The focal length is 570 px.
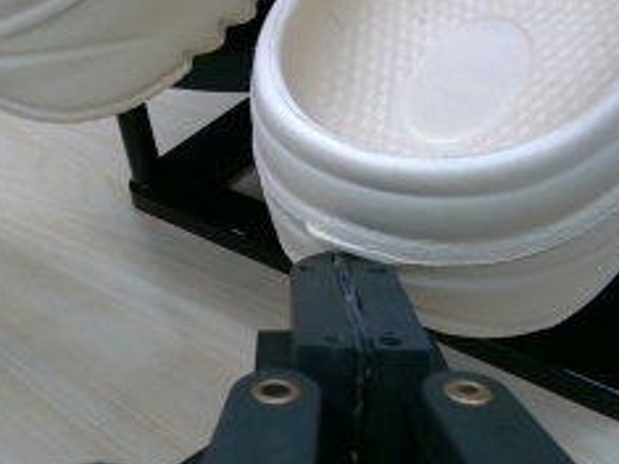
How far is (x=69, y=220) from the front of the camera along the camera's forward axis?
1.033ft

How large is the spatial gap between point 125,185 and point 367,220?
10.57 inches

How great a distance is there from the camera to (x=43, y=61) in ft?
0.506

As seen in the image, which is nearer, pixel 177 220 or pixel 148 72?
pixel 148 72

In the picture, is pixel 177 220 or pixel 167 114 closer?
pixel 177 220

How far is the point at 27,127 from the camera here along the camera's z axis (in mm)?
398

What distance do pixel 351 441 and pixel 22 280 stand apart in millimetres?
248

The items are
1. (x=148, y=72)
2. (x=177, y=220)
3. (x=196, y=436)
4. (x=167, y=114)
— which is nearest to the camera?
(x=148, y=72)

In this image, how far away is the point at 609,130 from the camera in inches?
3.35

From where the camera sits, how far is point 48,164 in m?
0.360

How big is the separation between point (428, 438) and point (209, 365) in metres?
0.179

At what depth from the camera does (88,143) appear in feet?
1.237

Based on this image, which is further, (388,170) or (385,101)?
(385,101)

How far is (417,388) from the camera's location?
77mm

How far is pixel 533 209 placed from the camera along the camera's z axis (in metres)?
0.089

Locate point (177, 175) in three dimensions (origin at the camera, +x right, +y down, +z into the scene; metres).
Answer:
(-0.074, -0.032, 0.321)

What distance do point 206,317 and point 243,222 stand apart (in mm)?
56

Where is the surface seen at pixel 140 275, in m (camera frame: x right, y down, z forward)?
(-0.083, 0.021, 0.278)

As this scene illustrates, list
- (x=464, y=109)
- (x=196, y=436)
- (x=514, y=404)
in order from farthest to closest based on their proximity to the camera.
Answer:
1. (x=196, y=436)
2. (x=464, y=109)
3. (x=514, y=404)

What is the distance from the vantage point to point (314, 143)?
0.099 metres

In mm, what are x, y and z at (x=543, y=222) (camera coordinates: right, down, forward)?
(36, -1, 91)

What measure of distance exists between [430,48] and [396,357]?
0.110 m

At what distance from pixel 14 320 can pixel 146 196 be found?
93mm
